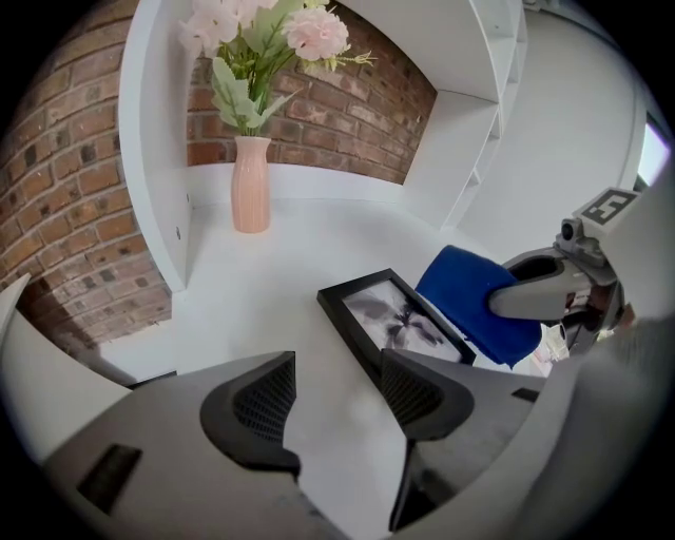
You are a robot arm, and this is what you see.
### How far does pixel x=428, y=198 lie from the point of view of this shot in inches? Roughly is fine.
20 inches, roughly.

### Depth reading at pixel x=434, y=227 in inches? Roughly is fine.
The depth is 20 inches.

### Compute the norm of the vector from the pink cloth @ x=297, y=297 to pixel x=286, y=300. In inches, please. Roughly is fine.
This photo doesn't show any pink cloth.

### Give the pixel coordinates of the cloth.
x=474, y=300

